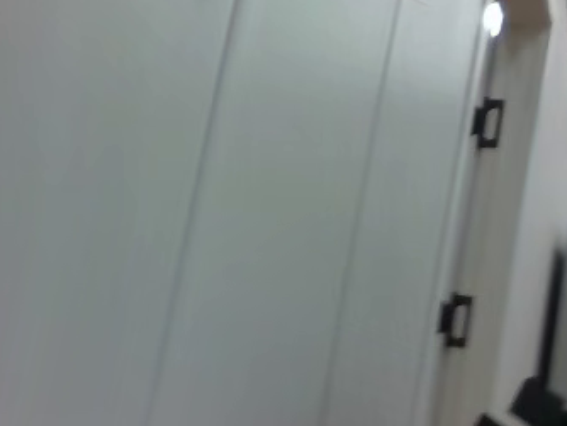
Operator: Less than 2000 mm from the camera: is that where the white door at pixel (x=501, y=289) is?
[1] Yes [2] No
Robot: 1
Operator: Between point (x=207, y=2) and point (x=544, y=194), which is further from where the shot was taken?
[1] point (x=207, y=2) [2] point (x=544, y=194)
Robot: 2
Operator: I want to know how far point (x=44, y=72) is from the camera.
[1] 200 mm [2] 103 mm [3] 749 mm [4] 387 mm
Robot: 4
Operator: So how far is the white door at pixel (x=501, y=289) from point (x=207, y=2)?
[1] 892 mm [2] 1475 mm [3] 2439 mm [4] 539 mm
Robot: 1
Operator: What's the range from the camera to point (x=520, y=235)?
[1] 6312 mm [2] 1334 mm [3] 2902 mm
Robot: 2
